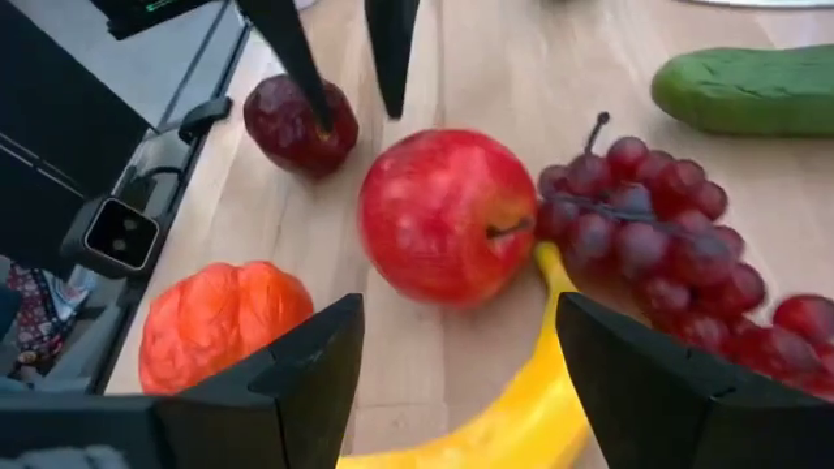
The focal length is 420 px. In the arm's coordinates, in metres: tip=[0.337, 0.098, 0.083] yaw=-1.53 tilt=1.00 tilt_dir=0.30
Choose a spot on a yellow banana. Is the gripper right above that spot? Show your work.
Yellow banana: at (523, 417)
Where the gripper would land: (511, 376)
Error right in the picture: about 0.003 m
Error up in the picture: about -0.015 m
Picture right, in the arm's axes = (cos(yaw), sin(yaw)) = (cos(-1.53), sin(-1.53)) = (0.041, -0.999)
Picture up, in the arm's axes = (-sin(yaw), cos(yaw)) = (0.999, 0.041)
Move = error right * picture right + error up * picture up = 0.003 * (0.041, -0.999) + (-0.015) * (0.999, 0.041) = (-0.015, -0.004) m
Target = tip + move = (0.337, 0.098) + (-0.015, -0.004) = (0.322, 0.094) m
Length of the move = sqrt((-0.015)^2 + (-0.004)^2) = 0.016 m
Lined up (within 0.02 m)? 0.016 < 0.02, so yes
